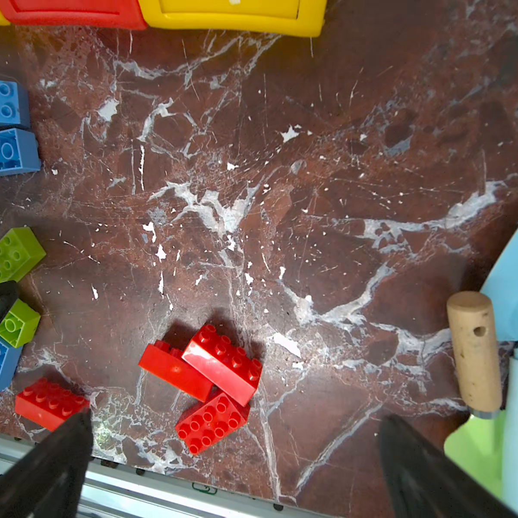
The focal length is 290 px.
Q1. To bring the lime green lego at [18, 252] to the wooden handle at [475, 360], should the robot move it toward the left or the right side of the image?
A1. right

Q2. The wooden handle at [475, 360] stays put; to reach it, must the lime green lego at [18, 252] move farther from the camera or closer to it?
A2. closer

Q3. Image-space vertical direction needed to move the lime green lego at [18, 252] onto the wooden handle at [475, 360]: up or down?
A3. down

